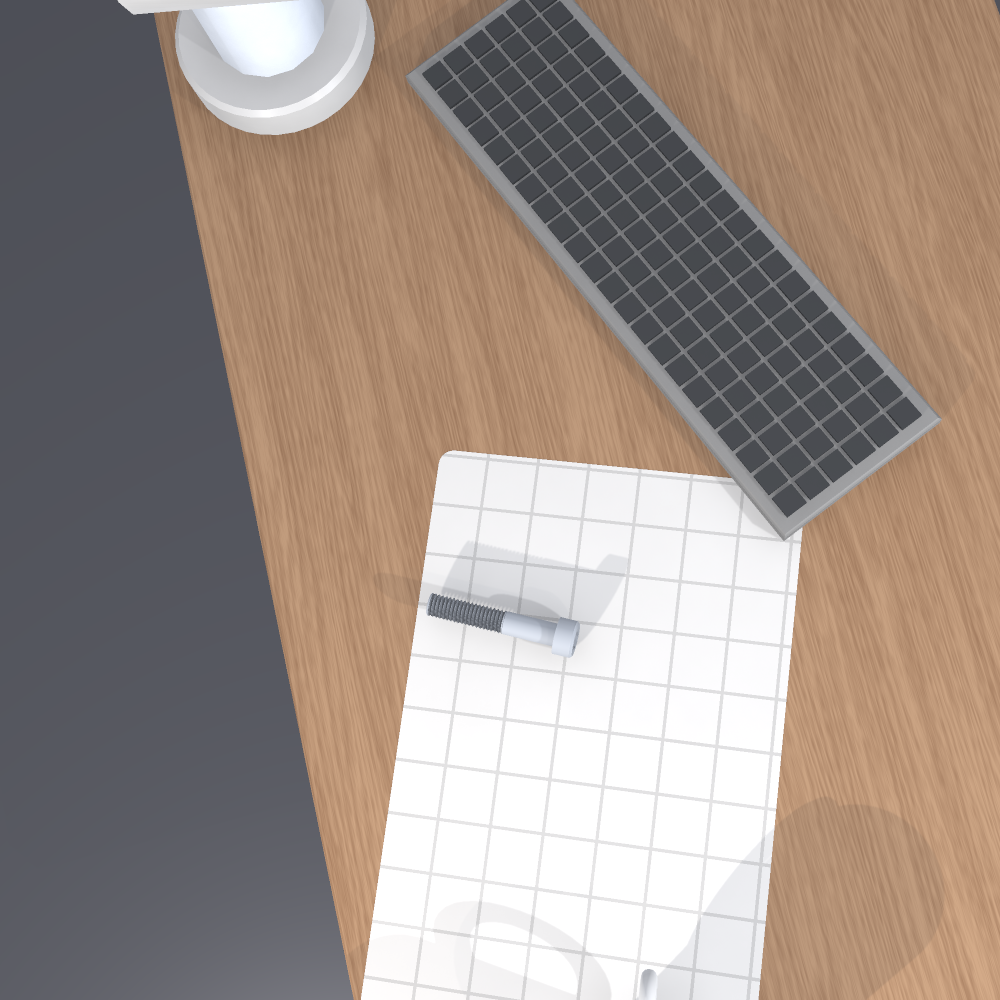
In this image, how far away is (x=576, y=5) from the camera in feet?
3.427

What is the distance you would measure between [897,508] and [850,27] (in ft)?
1.150

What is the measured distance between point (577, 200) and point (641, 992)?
52.6 cm

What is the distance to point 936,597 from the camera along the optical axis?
93.6cm

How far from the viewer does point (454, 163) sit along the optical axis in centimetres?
104.6

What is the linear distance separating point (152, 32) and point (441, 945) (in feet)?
4.550

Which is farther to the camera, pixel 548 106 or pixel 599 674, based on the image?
pixel 548 106

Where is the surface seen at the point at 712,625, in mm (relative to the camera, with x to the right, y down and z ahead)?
(140, 83, 951)

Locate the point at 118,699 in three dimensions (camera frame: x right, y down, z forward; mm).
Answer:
(-451, 236, 1710)

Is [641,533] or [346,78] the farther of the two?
[346,78]

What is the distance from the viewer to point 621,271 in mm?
993

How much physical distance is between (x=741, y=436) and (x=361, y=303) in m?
0.287

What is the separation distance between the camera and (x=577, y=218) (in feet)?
3.300

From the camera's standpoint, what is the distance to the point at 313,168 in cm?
106.0

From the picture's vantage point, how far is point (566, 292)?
101.4 centimetres

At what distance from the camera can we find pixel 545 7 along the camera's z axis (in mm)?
1045
